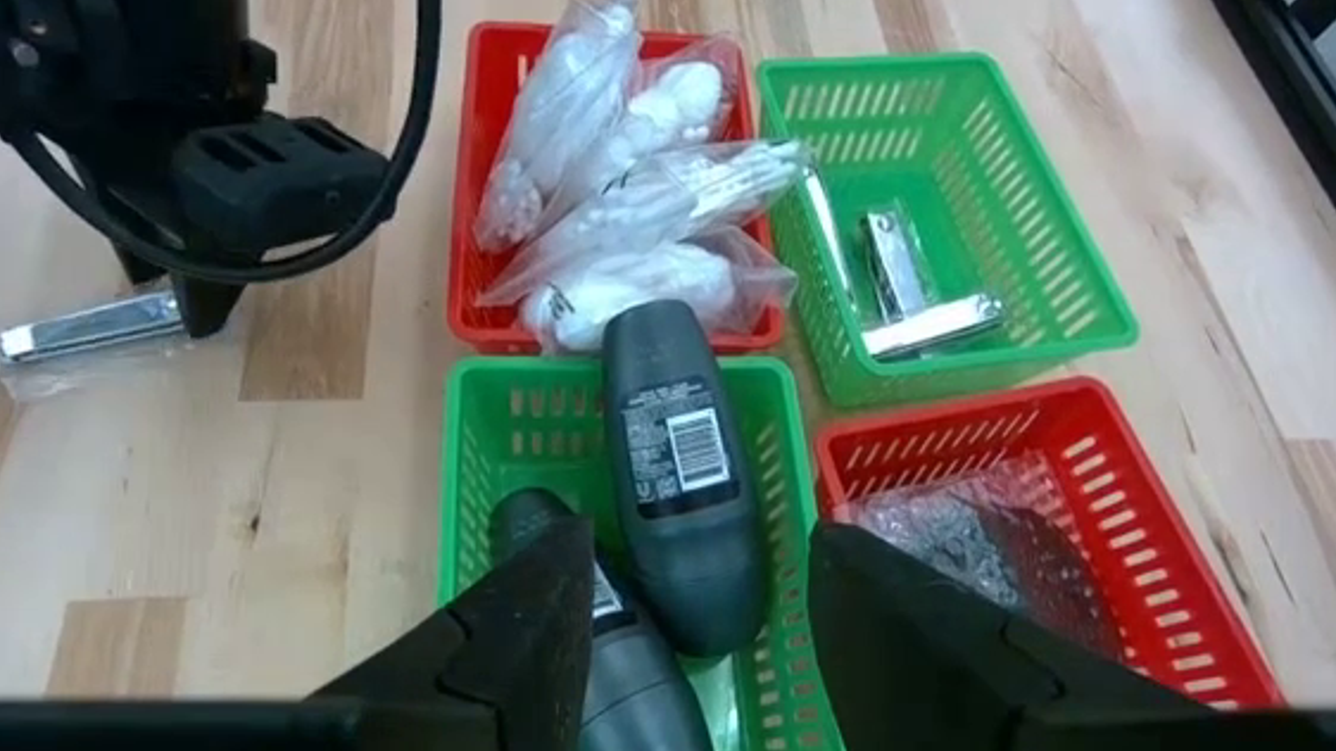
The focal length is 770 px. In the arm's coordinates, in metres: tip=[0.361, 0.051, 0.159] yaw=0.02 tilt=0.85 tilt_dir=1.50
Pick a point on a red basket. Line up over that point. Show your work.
Red basket: pixel (502, 41)
Going straight down, the gripper lands at: (615, 686)
Error right in the picture: about -0.051 m
Error up in the picture: about 0.251 m
Picture right, in the arm's axes = (cos(yaw), sin(yaw)) = (cos(0.02), sin(0.02)) = (1.000, 0.020)
Picture up, in the arm's axes = (-sin(yaw), cos(yaw)) = (-0.020, 1.000)
Move = error right * picture right + error up * picture up = -0.051 * (1.000, 0.020) + 0.251 * (-0.020, 1.000) = (-0.056, 0.250) m
Target = tip + move = (0.361, 0.051) + (-0.056, 0.250) = (0.305, 0.301) m
Distance to move = sqrt((-0.056)^2 + 0.250^2) = 0.256 m
Lined up before moving (within 0.02 m)? 0.256 >= 0.02, so no
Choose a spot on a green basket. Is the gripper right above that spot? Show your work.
Green basket: pixel (909, 122)
Going straight down, the gripper lands at: (615, 686)
Error right in the picture: about 0.138 m
Error up in the picture: about 0.257 m
Picture right, in the arm's axes = (cos(yaw), sin(yaw)) = (cos(0.02), sin(0.02)) = (1.000, 0.020)
Picture up, in the arm's axes = (-sin(yaw), cos(yaw)) = (-0.020, 1.000)
Move = error right * picture right + error up * picture up = 0.138 * (1.000, 0.020) + 0.257 * (-0.020, 1.000) = (0.133, 0.260) m
Target = tip + move = (0.361, 0.051) + (0.133, 0.260) = (0.494, 0.311) m
Distance to move = sqrt(0.133^2 + 0.260^2) = 0.292 m
Lined up (within 0.02 m)? 0.292 >= 0.02, so no
